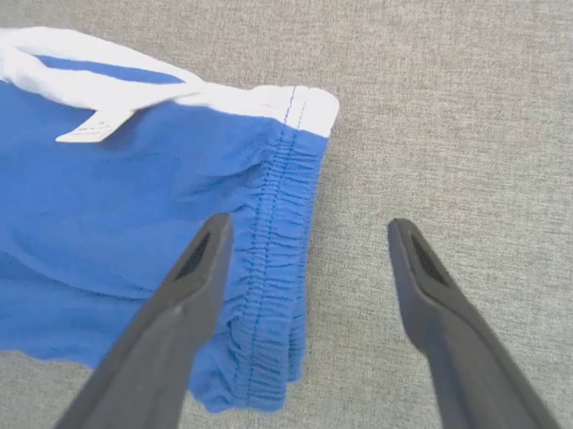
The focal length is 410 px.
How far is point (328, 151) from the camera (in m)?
0.179
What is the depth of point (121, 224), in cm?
16.2
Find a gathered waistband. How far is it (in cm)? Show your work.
Location: (272, 258)
Opposite edges: (261, 408), (289, 129)
Size in pixels = √((289 - 261)² + (408 - 129)²) = 280 px
Actual size ≈ 9.4 cm
Distance = focal length × actual size / size in pixels = 410 × 9.4 / 280 = 13.8 cm
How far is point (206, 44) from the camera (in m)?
0.198
